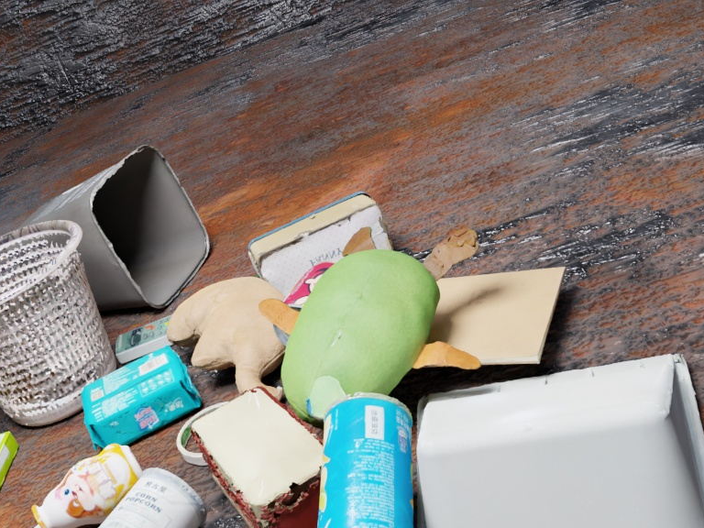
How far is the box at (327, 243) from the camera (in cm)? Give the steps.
Opposite edges: (256, 272), (382, 216)
Actual size ≈ 17.1 cm
Size in the image = √((382 - 256)² + (272 - 216)²) = 138 px
Focal length ≈ 840 px
Distance from the camera = focal length · actual size / size in the image = 840 · 17.1 / 138 = 104.1 cm
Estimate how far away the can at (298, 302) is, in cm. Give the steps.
Opposite edges: (326, 261), (280, 341)
Actual size ≈ 9.9 cm
Size in the image = √((326 - 280)² + (341 - 261)²) = 92 px
Distance from the camera = focal length · actual size / size in the image = 840 · 9.9 / 92 = 90.4 cm
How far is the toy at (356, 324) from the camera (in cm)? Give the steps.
Opposite edges: (282, 364), (481, 364)
Actual size ≈ 18.6 cm
Size in the image = 481 - 282 = 199 px
Distance from the camera = focal length · actual size / size in the image = 840 · 18.6 / 199 = 78.5 cm
